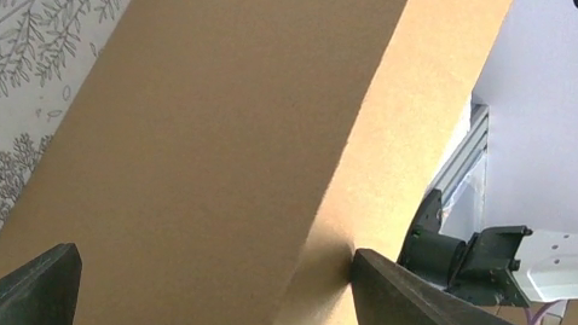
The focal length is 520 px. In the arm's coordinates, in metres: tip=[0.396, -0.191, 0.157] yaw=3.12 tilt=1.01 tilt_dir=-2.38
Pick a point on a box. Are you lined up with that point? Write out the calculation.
Box: at (241, 157)
Spot straight below the gripper: (216, 251)
Gap right in the picture ≈ 0.015 m
Gap up in the picture ≈ 0.024 m
Picture right, in the arm's axes = (cos(yaw), sin(yaw)) = (cos(3.12), sin(3.12)) = (-1.000, 0.022)
Picture up, in the arm's axes = (-sin(yaw), cos(yaw)) = (-0.022, -1.000)
Move = gap right × picture right + gap up × picture up = 0.015 × (-1.000, 0.022) + 0.024 × (-0.022, -1.000) = (-0.016, -0.024) m
Target = tip + move = (0.396, -0.191) + (-0.016, -0.024) = (0.380, -0.215) m
Distance to move = √((-0.016)² + (-0.024)²) = 0.029 m
Lined up (within 0.02 m)? 0.029 ≥ 0.02, so no
